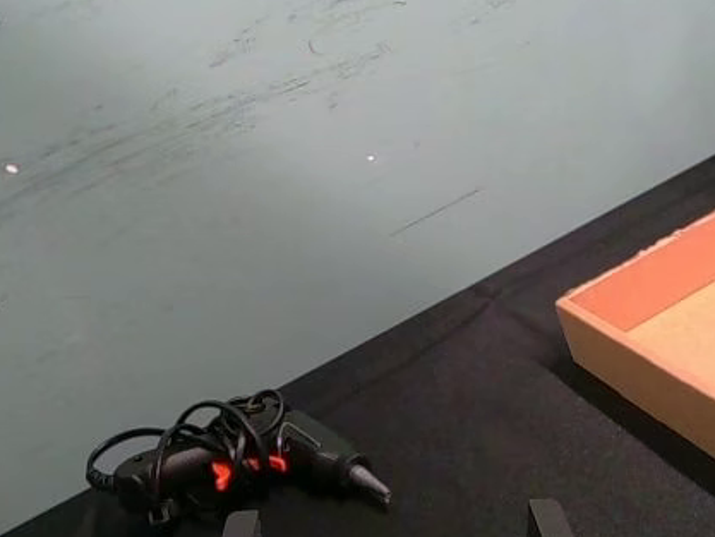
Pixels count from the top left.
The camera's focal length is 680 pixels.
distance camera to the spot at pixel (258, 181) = 68.3 cm
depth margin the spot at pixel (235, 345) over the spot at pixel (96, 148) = 10.1 cm
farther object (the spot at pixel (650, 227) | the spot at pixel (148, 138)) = the spot at pixel (148, 138)
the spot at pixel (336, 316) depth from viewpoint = 75.7 cm
